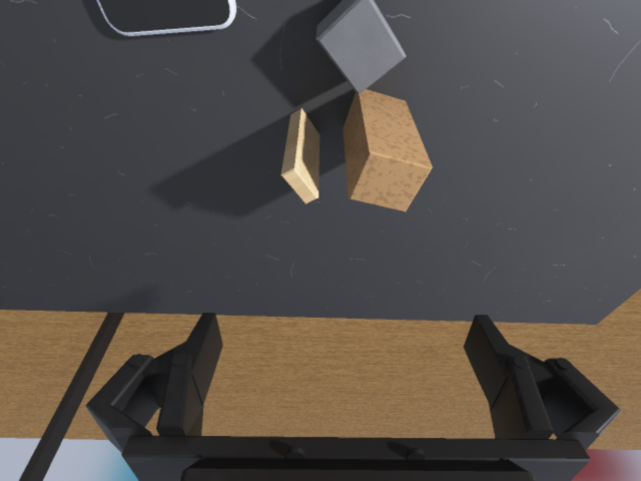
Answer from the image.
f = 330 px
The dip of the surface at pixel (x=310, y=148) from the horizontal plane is 90°.
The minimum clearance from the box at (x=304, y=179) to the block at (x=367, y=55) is 1.5 inches.
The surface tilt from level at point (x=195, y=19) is 0°.
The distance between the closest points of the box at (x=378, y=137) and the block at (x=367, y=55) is 0.2 inches.
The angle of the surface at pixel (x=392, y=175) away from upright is 90°.
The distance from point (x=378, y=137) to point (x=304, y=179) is 1.7 inches.
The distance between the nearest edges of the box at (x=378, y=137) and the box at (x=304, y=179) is 0.7 inches.
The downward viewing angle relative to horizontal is 44°.
